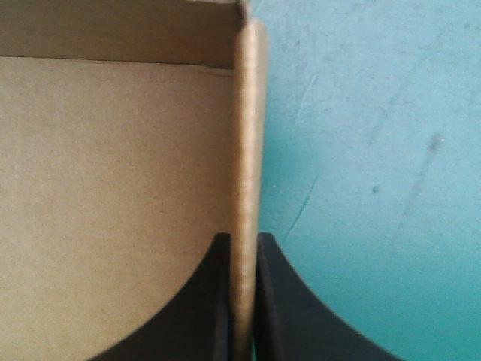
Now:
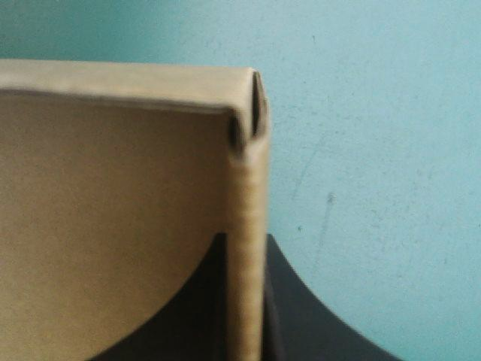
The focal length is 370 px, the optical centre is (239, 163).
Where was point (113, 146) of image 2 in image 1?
out of view
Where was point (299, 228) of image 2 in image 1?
[374, 189]
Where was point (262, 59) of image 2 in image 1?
out of view
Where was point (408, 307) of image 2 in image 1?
out of view
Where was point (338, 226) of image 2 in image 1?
[439, 189]
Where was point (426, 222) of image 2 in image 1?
out of view
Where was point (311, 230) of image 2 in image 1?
[394, 193]
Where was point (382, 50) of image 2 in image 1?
out of view
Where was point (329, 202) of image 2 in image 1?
[431, 150]
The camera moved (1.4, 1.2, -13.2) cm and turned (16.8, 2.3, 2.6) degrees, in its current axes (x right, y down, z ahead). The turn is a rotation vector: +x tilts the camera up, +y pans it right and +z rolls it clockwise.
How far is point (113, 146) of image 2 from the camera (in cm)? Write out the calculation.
Match in image 1: out of view, so can't triangulate
Estimated depth ≈ 15.4 cm
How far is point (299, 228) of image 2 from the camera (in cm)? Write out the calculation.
Match in image 1: (374, 189)
Lens distortion: small
Without the rotation = (374, 189) rotated by (-16.8, -2.3, -2.6) degrees = (369, 296)
Shift in x = 369 - 299 = 70 px
Pixels from centre = 369 - 239 = 130 px
Depth = (focal length × move right - pixels from centre × move ahead) / shift = (370 × 1.4 - 130 × (-13.2)) / 70 = (518 - (-1716)) / 70 = 2234 / 70 = 31.9 cm
